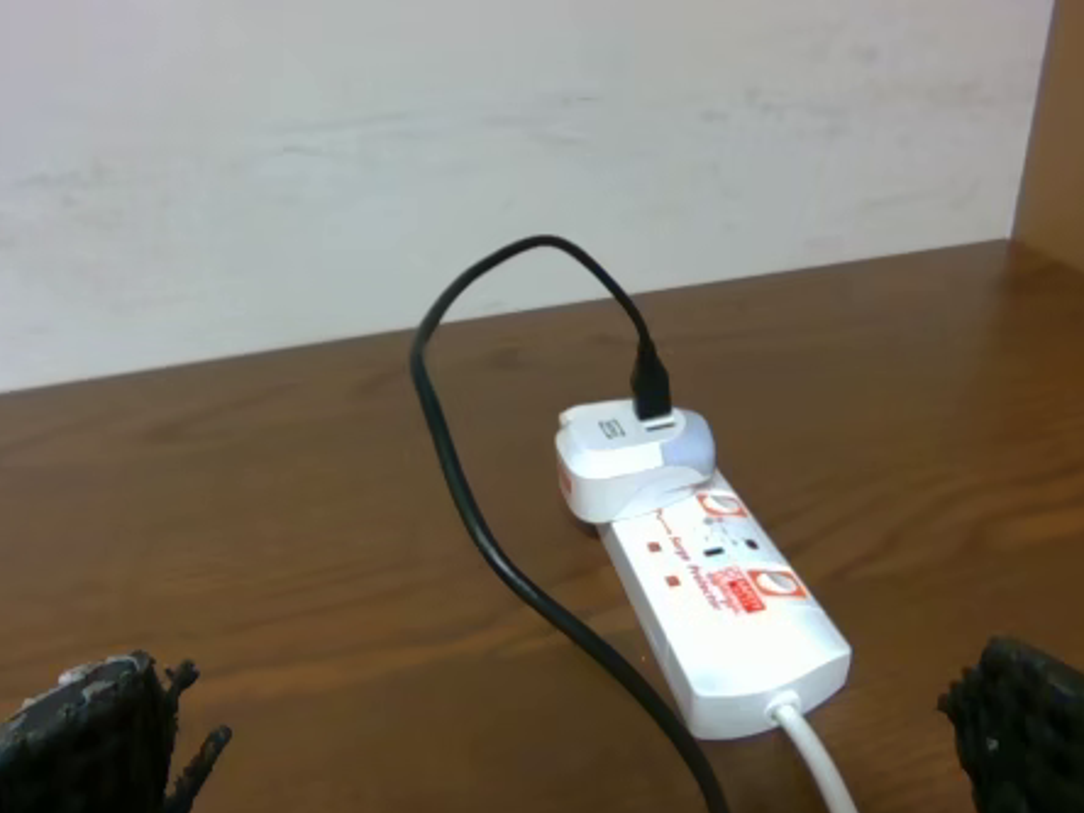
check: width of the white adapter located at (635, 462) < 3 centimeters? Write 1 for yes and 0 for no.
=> 0
